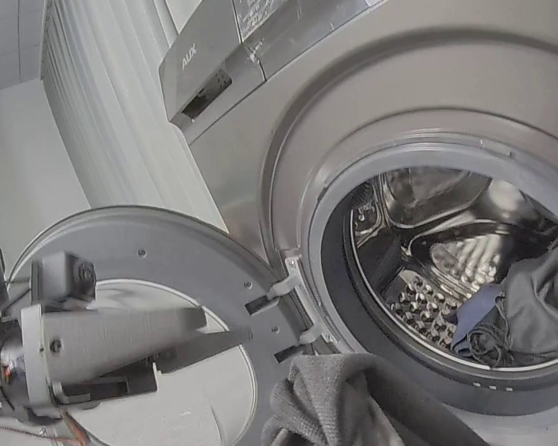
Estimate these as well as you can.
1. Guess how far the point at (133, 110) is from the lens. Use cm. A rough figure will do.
178 centimetres
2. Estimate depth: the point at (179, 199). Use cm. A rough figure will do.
178 centimetres
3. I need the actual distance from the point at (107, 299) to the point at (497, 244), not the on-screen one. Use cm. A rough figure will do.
59 centimetres
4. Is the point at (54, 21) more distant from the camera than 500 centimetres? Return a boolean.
False
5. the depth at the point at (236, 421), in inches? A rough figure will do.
16 inches
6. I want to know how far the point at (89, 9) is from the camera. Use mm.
1801 millimetres
